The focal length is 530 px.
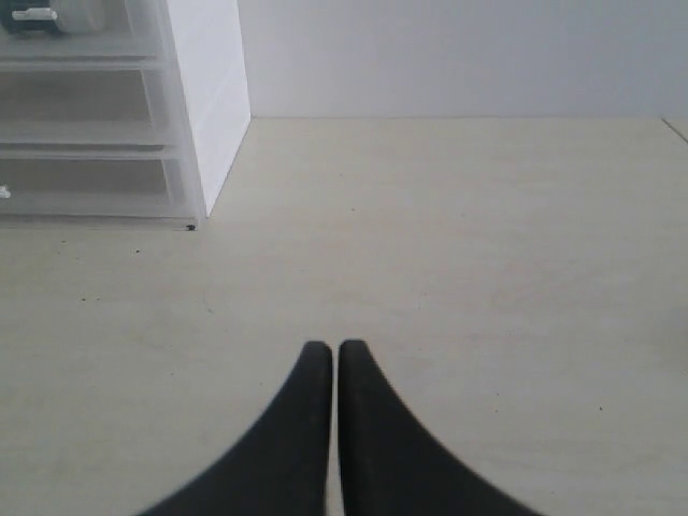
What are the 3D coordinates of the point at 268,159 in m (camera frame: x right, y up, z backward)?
(-0.082, 0.085, -0.586)

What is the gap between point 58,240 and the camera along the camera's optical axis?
1.532 feet

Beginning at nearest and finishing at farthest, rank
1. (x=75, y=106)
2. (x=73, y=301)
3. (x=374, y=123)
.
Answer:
(x=73, y=301) < (x=75, y=106) < (x=374, y=123)

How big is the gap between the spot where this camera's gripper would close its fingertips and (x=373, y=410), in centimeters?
3.5

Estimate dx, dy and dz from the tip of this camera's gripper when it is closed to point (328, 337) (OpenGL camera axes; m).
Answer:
(-0.009, -0.038, -0.246)

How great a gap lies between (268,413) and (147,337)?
31.3 centimetres

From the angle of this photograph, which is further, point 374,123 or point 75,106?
point 374,123

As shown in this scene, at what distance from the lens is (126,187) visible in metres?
0.471

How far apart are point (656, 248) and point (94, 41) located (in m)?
0.473

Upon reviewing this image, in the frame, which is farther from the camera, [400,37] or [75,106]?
[400,37]

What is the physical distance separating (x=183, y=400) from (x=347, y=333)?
0.374 feet

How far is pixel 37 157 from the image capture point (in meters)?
0.446

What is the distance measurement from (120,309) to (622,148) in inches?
20.95

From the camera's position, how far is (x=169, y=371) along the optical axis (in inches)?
13.58

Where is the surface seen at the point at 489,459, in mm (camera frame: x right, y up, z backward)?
(80, -121, -290)

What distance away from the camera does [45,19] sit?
38.5 centimetres

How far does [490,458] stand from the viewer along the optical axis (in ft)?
0.955

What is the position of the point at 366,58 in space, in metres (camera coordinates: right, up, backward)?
(0.028, 0.210, -0.628)

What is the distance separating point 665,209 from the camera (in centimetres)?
49.0

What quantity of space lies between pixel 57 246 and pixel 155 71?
0.580ft

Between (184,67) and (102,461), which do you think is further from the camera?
(184,67)

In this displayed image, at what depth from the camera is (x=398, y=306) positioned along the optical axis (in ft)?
1.276

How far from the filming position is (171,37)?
0.397 m

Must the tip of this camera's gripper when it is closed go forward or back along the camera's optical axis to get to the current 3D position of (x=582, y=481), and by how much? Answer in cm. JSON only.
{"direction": "forward", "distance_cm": 16.0}

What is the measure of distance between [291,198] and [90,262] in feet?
0.611

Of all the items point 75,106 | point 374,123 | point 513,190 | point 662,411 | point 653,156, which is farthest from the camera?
point 374,123

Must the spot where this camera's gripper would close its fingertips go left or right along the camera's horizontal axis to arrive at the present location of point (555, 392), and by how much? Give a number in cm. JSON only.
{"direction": "right", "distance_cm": 13.0}
